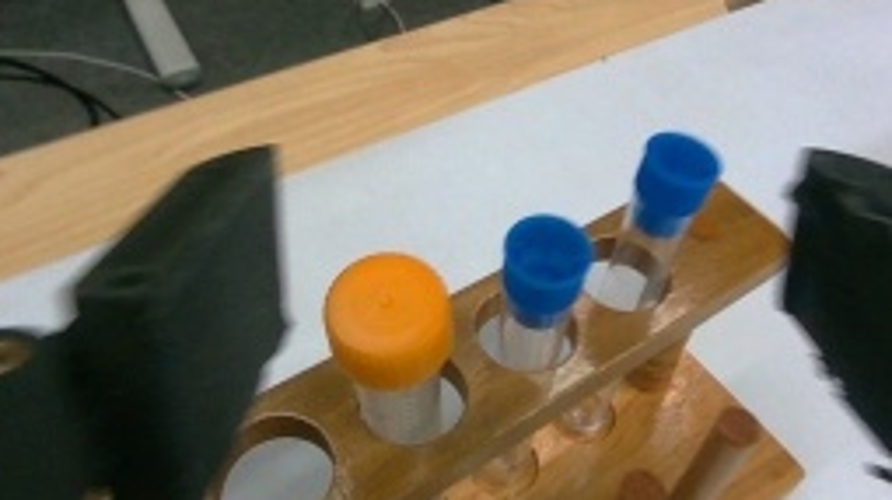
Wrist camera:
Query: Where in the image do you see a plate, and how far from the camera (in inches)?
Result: I can't find the plate in this picture.
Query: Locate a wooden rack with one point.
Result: (701,260)
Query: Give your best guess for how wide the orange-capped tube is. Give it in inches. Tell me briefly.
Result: The real-world width of the orange-capped tube is close to 0.8 in.
